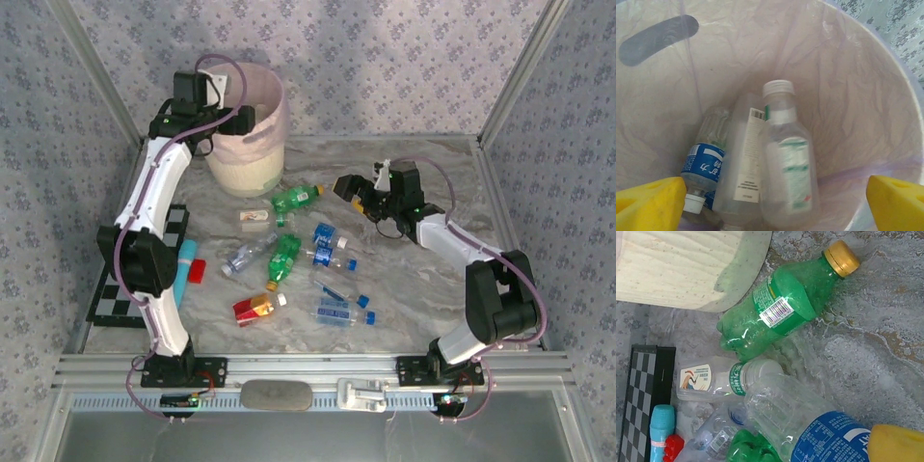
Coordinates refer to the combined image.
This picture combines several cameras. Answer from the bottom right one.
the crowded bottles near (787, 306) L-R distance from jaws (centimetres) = 5 to the right
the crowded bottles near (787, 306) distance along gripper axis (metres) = 0.16
